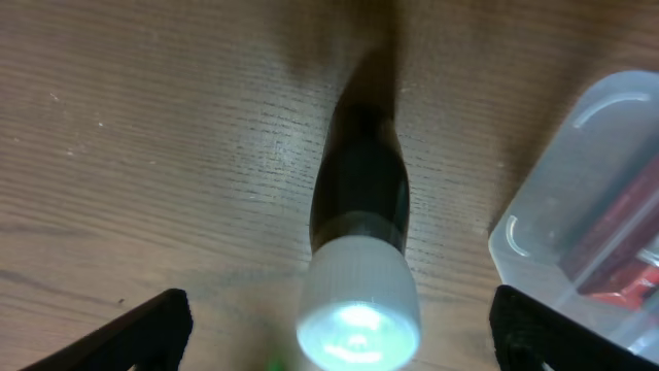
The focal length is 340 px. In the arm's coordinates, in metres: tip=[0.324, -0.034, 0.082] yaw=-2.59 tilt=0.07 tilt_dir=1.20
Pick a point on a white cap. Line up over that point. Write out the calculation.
White cap: pixel (357, 317)
Where the gripper would land: (328, 304)
Gap right in the picture ≈ 0.008 m
Gap up in the picture ≈ 0.015 m (as if seen from straight overhead; perspective puts the point's pixel below the landing spot)
Picture right, in the arm's axes = (cos(yaw), sin(yaw)) = (cos(-2.59), sin(-2.59)) = (-0.852, -0.524)
Picture up, in the arm's axes = (-sin(yaw), cos(yaw)) = (0.524, -0.852)
Move = gap right · picture right + gap up · picture up = 0.008 · (-0.852, -0.524) + 0.015 · (0.524, -0.852) = (0.001, -0.017) m
Target = tip + move = (0.324, -0.034) + (0.001, -0.017) = (0.325, -0.051) m
Length of the move = √(0.001² + (-0.017)²) = 0.017 m
Lined up already (within 0.02 m)? 0.017 < 0.02, so yes
